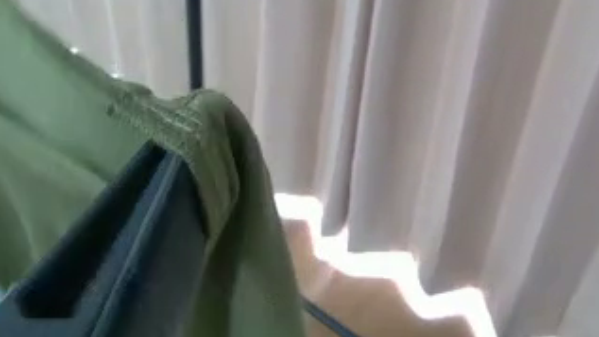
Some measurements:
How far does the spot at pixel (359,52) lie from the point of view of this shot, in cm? 98.6 cm.
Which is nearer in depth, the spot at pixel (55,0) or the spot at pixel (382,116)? The spot at pixel (382,116).
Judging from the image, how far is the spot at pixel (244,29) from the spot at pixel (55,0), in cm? 57.1 cm.
